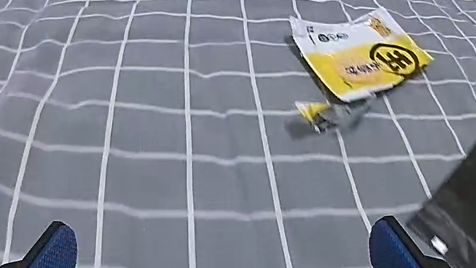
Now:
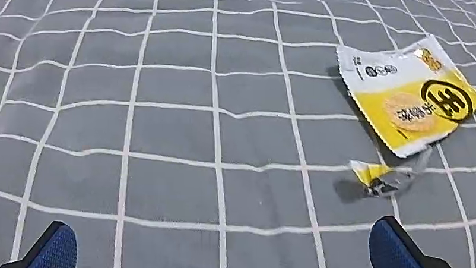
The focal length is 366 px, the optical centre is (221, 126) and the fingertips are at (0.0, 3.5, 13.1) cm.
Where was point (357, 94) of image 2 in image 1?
[308, 55]
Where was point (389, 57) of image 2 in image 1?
[341, 27]
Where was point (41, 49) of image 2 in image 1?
[43, 32]
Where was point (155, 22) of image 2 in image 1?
[139, 7]
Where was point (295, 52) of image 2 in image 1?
[258, 27]
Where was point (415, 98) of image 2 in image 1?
[363, 58]
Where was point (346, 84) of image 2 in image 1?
[299, 47]
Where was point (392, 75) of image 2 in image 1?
[343, 40]
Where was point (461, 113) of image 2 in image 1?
[407, 69]
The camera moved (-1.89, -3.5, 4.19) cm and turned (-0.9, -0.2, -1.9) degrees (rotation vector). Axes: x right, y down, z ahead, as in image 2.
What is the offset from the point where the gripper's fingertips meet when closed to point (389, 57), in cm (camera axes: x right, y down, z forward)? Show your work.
In image 1: (341, 27)
Lens distortion: too large to triangulate
Depth by eye ≈ 25.4 cm
Right of the camera ≈ 12.8 cm
Down from the camera ≈ -5.2 cm
Offset = (right, down, depth) - fingertips = (12.8, -5.2, 25.4) - (0.0, 3.5, 13.1) = (12.8, -8.7, 12.3) cm
Would closing now pinch that exact spot? no
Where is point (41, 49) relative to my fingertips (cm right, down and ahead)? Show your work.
In image 1: (43, 32)
Lens distortion: too large to triangulate
Depth by eye ≈ 24.4 cm
Right of the camera ≈ -13.3 cm
Down from the camera ≈ -5.8 cm
Offset = (right, down, depth) - fingertips = (-13.3, -5.8, 24.4) - (0.0, 3.5, 13.1) = (-13.3, -9.3, 11.3) cm
Would closing now pinch that exact spot? no
